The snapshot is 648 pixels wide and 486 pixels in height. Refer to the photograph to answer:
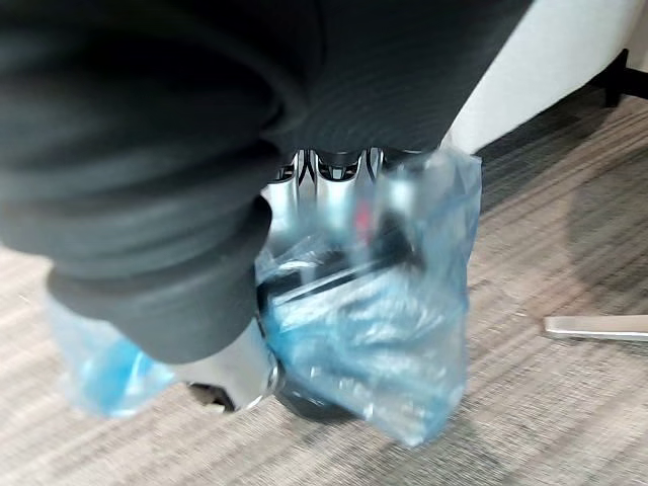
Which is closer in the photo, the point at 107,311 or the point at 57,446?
the point at 107,311

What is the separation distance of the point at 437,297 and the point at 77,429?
0.471 m

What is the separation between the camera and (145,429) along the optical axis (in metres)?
0.355

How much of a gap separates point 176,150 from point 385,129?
4.0 cm

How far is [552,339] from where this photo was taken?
343 millimetres

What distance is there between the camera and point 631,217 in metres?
0.416

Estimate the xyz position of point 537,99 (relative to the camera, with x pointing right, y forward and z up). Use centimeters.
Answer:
(31.5, 43.3, 22.3)

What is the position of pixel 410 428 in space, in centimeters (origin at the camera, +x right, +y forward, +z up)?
(4.1, 13.2, -7.4)

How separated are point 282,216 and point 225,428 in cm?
32.5

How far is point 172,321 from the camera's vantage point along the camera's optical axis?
0.074 meters

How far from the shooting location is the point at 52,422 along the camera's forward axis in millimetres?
383

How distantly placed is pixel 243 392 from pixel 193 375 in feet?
0.092

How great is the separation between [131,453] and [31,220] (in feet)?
1.291

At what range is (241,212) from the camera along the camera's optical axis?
6.5 centimetres

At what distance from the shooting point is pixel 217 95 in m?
0.045

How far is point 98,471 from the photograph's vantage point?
33.4 centimetres

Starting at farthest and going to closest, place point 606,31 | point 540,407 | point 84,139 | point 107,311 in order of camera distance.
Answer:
point 606,31 → point 540,407 → point 107,311 → point 84,139

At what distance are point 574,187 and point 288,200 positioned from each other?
553 mm

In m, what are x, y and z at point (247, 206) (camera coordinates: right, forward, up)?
(-0.015, 0.065, 0.011)

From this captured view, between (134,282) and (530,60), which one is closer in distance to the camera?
(134,282)

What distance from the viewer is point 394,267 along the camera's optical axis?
0.102 metres

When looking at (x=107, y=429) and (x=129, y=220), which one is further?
(x=107, y=429)

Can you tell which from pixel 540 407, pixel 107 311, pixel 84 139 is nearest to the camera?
pixel 84 139
